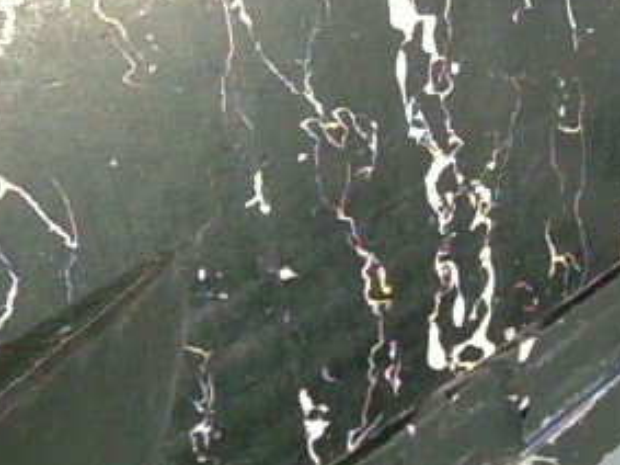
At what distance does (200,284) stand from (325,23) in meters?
0.094

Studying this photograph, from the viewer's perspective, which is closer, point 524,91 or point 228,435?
point 228,435

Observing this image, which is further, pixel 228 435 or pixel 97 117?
pixel 228 435

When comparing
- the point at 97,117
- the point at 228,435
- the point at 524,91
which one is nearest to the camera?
the point at 97,117

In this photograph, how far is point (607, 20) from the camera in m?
0.394

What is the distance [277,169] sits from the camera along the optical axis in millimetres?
318

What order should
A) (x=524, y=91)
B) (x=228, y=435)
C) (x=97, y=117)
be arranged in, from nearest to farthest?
(x=97, y=117)
(x=228, y=435)
(x=524, y=91)

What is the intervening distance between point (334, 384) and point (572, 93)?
15.9 centimetres

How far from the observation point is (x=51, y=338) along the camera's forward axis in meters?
0.108

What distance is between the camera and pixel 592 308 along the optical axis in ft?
1.558

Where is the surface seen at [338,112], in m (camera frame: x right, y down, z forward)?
(0.011, -0.041, 0.324)

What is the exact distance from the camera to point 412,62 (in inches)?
13.22

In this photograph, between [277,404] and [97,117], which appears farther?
[277,404]

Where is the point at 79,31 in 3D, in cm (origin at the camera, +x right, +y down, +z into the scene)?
(-6.1, -5.4, 26.0)

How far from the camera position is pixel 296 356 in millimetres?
357

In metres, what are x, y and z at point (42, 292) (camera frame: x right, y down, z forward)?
(-0.075, 0.017, 0.284)

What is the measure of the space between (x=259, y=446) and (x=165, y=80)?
0.149 metres

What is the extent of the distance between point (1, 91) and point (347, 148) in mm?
122

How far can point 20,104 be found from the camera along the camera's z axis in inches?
10.19

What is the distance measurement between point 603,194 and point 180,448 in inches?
9.00

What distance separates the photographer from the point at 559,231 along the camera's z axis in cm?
42.9

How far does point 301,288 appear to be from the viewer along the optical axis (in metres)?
0.345

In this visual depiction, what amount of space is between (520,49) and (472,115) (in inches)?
1.33
